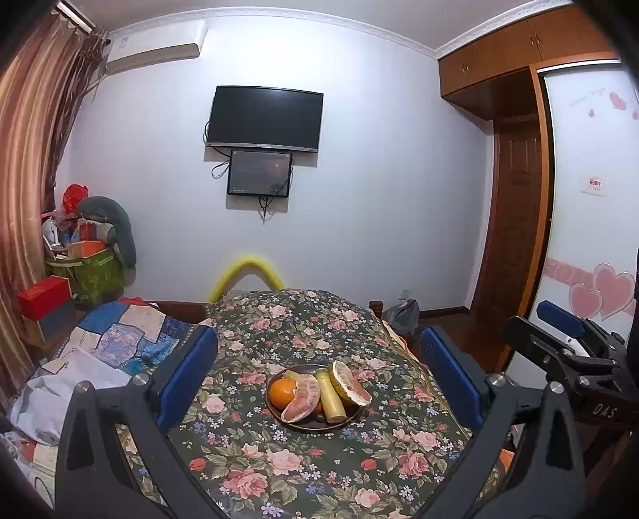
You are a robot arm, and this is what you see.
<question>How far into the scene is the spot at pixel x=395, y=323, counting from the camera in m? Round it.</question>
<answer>1.6</answer>
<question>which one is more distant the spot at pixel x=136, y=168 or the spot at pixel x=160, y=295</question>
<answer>spot at pixel x=160, y=295</answer>
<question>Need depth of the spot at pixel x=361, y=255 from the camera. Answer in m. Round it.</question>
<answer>1.8</answer>
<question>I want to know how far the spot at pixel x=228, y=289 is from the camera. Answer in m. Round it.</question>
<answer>1.6</answer>
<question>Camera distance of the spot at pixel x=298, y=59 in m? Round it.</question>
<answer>1.3</answer>
